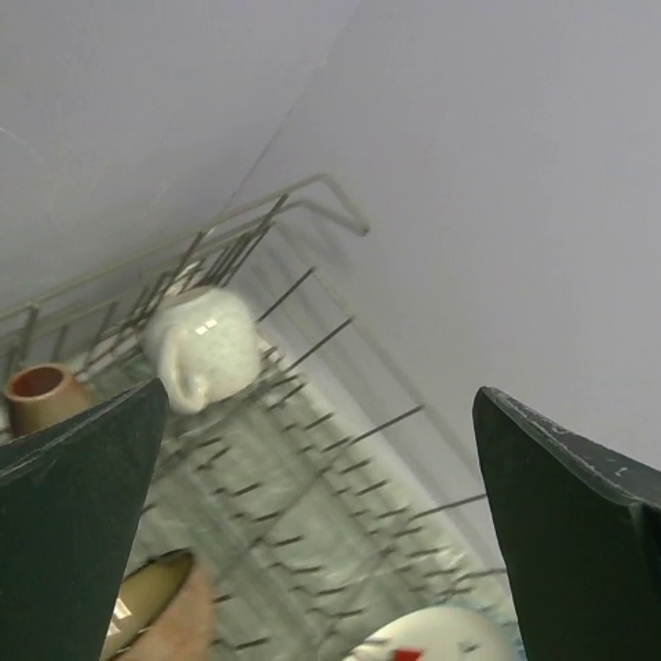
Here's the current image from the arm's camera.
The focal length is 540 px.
Question: For a person standing where the camera is and facing the same way, which hand, right or left, is nearer to the tan bowl at (163,618)?
[A] left
[B] right
Answer: A

Question: Would the horizontal pixel coordinate of the centre be larger than that of the mug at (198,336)?
[A] no
[B] yes
Answer: B

Question: To drop the mug out of the shot soonest, which way should the camera pan, right or left?
[A] left
[B] right
Answer: B

